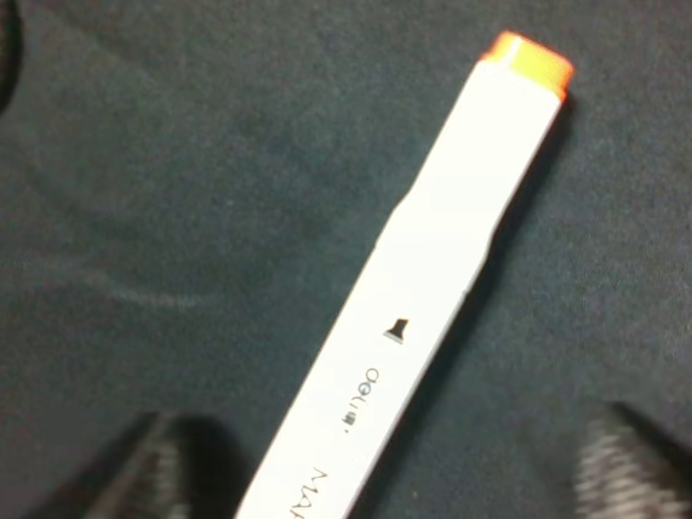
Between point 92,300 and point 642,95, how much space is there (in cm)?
9.7

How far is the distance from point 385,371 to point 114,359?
0.158ft

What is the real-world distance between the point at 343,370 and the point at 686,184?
0.064 meters

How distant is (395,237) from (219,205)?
0.111 ft

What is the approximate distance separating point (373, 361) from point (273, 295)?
25 millimetres

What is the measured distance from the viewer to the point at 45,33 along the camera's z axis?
12.1 cm

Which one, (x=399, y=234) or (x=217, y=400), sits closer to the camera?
(x=399, y=234)

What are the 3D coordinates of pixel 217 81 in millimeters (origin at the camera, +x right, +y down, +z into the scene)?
(-21, -29, 121)

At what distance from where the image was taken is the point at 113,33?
0.396 ft

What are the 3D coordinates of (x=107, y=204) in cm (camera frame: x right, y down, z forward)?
(-4.0, -0.9, 12.3)

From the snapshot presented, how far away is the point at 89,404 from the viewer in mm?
125

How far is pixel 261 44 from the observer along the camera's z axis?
12.0 centimetres

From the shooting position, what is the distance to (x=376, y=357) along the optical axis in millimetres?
107

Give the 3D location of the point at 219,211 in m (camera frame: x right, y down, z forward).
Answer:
(-0.021, -0.008, 0.122)

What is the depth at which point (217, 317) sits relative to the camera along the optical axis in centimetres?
12.4

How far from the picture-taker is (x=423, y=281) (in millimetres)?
106

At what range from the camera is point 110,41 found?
12.1 cm

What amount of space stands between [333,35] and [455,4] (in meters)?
0.020

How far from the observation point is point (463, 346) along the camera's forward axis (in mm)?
123
